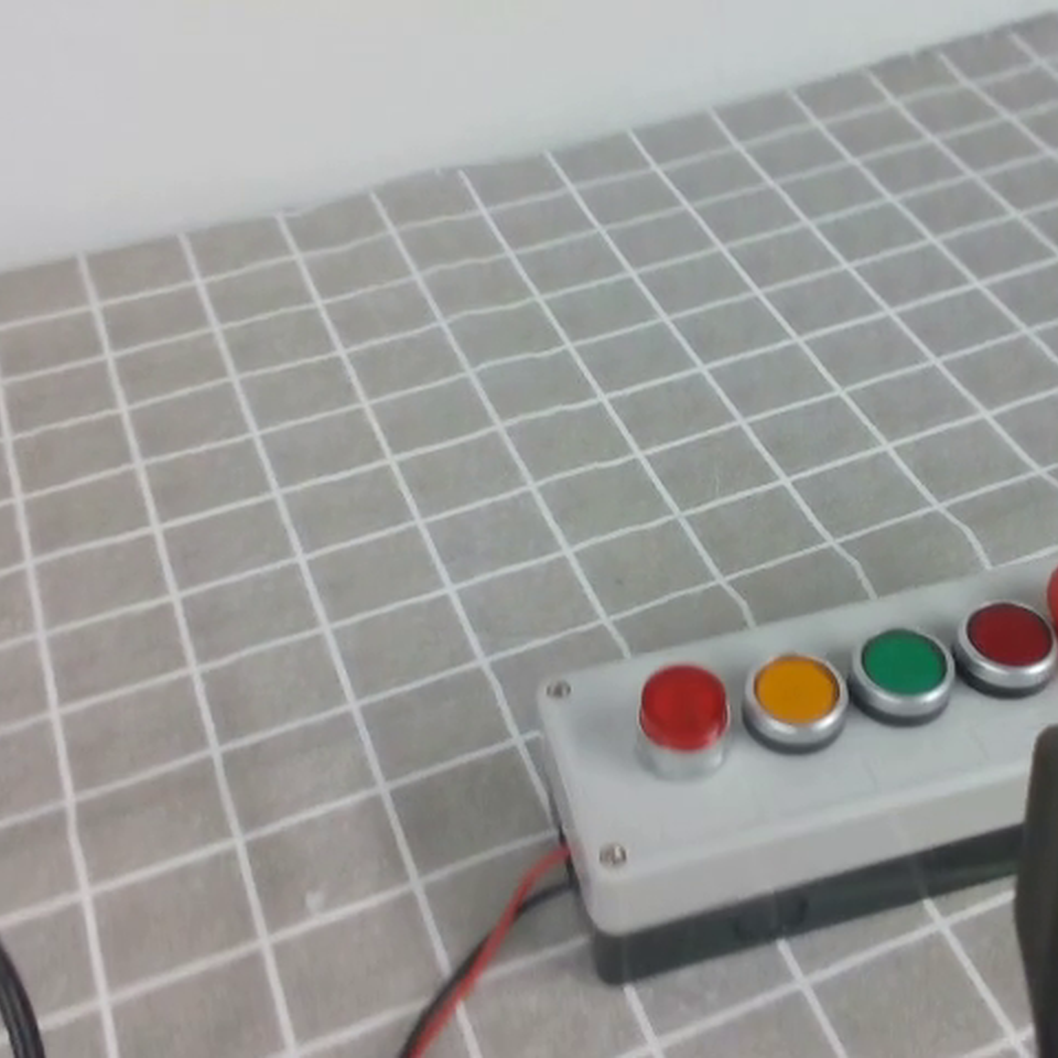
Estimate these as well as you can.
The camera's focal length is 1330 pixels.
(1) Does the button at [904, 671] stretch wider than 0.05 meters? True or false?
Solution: false
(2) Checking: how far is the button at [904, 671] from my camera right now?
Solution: The distance between the lens and the button at [904, 671] is 0.381 meters.
